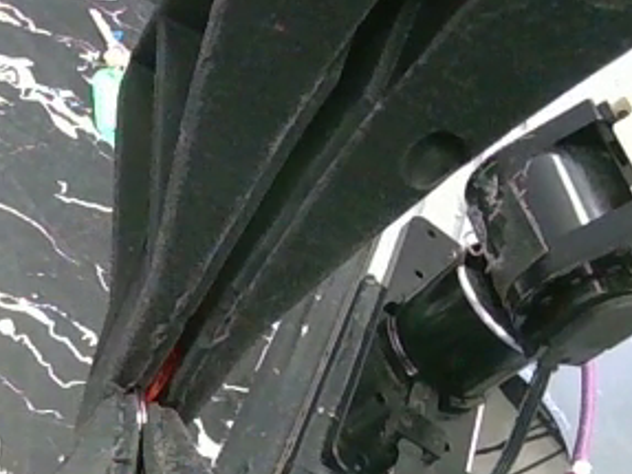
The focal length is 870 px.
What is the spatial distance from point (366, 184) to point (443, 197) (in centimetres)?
45.6

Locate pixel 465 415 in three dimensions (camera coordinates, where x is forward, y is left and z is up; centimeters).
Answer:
(45.7, -7.5, -9.2)

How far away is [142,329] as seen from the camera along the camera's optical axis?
0.14 metres

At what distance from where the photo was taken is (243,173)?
0.13 meters

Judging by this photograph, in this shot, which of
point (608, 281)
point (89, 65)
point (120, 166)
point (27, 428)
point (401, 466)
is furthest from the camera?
point (89, 65)

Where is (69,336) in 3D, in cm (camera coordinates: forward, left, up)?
(34.5, 10.1, -4.1)

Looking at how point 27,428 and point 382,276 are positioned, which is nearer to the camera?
point 27,428

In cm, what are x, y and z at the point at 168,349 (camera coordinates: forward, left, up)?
(14.2, 2.5, -1.9)

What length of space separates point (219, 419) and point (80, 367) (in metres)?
0.07

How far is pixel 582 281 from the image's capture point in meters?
0.37

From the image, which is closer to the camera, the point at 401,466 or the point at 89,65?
the point at 401,466

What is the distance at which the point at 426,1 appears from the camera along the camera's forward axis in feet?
0.38

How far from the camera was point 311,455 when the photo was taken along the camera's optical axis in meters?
0.39

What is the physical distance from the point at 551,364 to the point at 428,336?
0.07 meters

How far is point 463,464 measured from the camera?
0.43 m

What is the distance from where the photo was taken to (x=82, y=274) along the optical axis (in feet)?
1.21

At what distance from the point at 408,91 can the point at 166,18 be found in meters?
0.06

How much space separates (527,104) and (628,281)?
267 mm

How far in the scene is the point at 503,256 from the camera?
38.2cm

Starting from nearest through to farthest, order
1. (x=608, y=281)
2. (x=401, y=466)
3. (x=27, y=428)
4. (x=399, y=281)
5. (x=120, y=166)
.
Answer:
(x=120, y=166)
(x=27, y=428)
(x=608, y=281)
(x=401, y=466)
(x=399, y=281)

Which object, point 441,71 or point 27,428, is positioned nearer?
point 441,71

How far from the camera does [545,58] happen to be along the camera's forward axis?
0.11 metres

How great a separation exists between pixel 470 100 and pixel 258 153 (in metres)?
0.03
